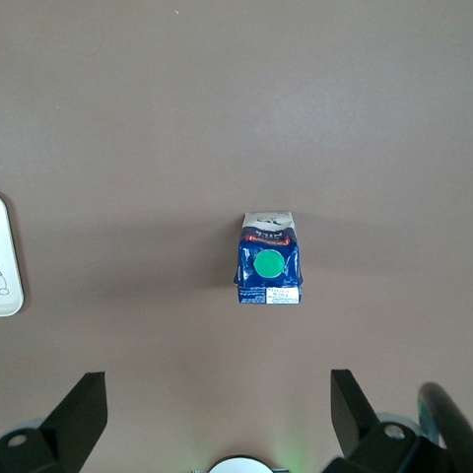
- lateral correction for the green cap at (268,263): Right
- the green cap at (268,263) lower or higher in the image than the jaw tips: Higher
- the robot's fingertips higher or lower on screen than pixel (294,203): Lower
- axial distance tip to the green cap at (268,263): 273mm
